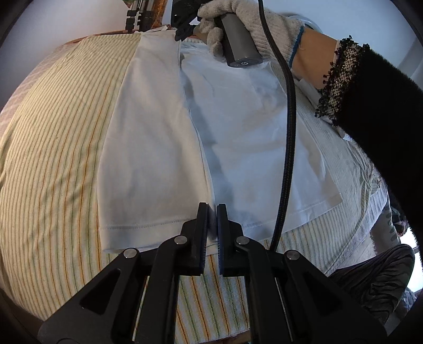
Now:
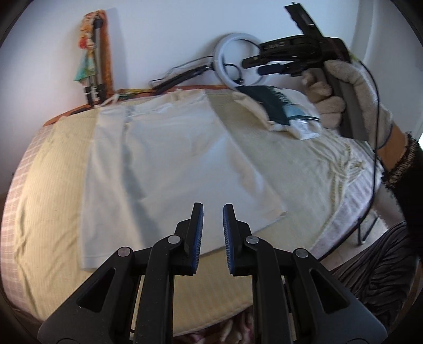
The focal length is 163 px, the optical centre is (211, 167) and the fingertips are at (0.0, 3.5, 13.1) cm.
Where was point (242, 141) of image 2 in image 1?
[304, 118]
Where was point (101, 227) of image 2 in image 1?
[143, 176]
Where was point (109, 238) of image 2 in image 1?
[157, 195]
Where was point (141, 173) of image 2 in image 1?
[209, 114]
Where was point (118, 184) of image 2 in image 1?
[179, 116]
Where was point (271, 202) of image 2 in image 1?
[332, 188]
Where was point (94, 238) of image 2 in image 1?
[129, 193]
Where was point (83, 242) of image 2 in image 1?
[105, 198]
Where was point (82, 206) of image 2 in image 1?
[107, 134]
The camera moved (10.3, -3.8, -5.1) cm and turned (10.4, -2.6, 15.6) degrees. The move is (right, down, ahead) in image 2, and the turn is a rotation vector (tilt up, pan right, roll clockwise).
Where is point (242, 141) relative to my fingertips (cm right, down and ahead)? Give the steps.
In image 1: (304, 118)
Lens distortion: too large to triangulate
Depth by eye ≈ 33.4 cm
Right of the camera ≈ 6.4 cm
Down from the camera ≈ -5.5 cm
From the fingertips = (right, down, depth) − fingertips = (6.4, -5.5, 33.4) − (0.0, 3.5, 13.1) = (6.4, -9.0, 20.3) cm
Between the fingers? no
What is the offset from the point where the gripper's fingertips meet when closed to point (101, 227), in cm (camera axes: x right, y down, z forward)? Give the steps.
In image 1: (143, 176)
Lens distortion: too large to triangulate
Depth by eye ≈ 16.5 cm
Right of the camera ≈ -14.3 cm
Down from the camera ≈ 7.8 cm
From the fingertips = (right, down, depth) − fingertips = (-14.3, 7.8, 16.5) − (0.0, 3.5, 13.1) = (-14.3, 4.3, 3.4) cm
Between the fingers? no
